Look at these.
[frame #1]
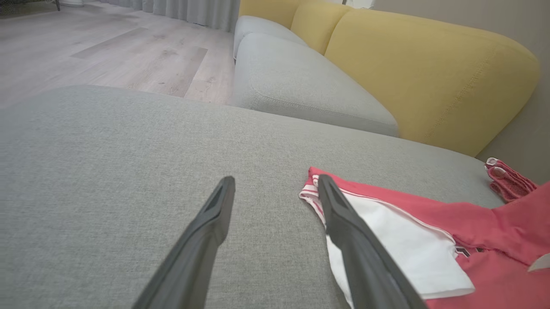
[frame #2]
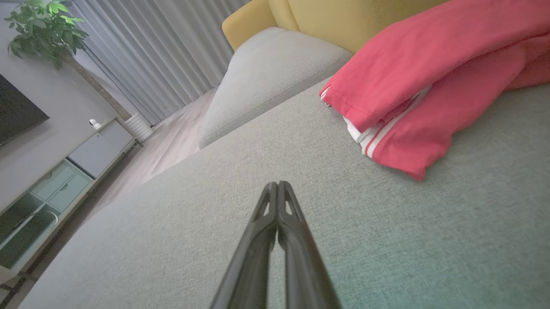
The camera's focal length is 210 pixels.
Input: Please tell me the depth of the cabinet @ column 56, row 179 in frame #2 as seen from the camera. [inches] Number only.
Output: 72.6
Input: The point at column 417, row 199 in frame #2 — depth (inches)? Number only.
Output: 5.8
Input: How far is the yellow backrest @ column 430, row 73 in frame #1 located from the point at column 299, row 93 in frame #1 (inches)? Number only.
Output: 18.5
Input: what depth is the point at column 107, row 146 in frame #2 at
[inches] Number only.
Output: 97.4
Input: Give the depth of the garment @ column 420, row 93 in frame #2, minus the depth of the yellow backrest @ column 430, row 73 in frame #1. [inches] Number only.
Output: -20.6
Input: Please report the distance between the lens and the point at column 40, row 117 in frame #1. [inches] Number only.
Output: 9.8
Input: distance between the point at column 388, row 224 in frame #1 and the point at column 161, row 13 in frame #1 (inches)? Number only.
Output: 153.7
